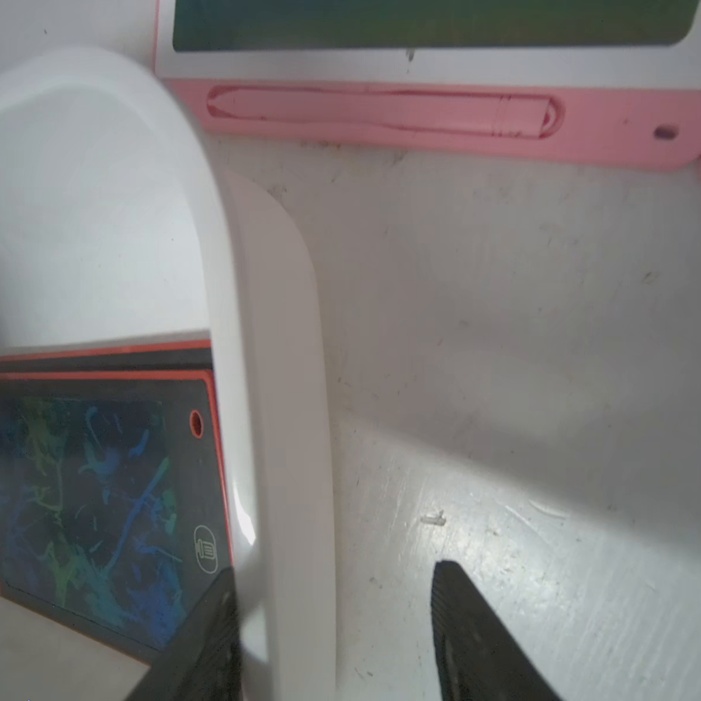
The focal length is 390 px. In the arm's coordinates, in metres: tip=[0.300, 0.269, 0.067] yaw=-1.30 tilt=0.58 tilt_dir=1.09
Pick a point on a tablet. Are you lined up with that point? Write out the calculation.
Tablet: pixel (93, 463)
Where the gripper would land: (372, 492)
Offset right in the picture ≈ -0.119 m
Offset up in the picture ≈ 0.001 m
Picture right, in the arm's axes = (cos(yaw), sin(yaw)) = (cos(-1.30), sin(-1.30)) = (0.267, -0.964)
Picture up, in the arm's axes = (-sin(yaw), cos(yaw)) = (0.964, 0.267)
Move = offset right × picture right + offset up × picture up = -0.119 × (0.267, -0.964) + 0.001 × (0.964, 0.267) = (-0.031, 0.115) m
Goal = tip + move = (0.300, 0.269) + (-0.031, 0.115) = (0.269, 0.384) m
Distance to move = √((-0.031)² + 0.115²) = 0.119 m
Lined up (within 0.02 m)? 0.119 ≥ 0.02, so no
